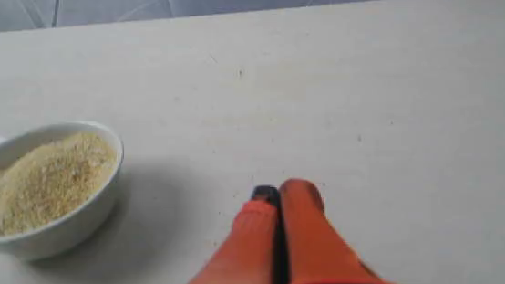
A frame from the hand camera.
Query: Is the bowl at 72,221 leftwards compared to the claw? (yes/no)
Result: yes
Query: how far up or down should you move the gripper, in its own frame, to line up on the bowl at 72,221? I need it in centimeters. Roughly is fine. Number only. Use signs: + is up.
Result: -12
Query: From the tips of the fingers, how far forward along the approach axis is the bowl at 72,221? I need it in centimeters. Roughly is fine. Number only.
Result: 17
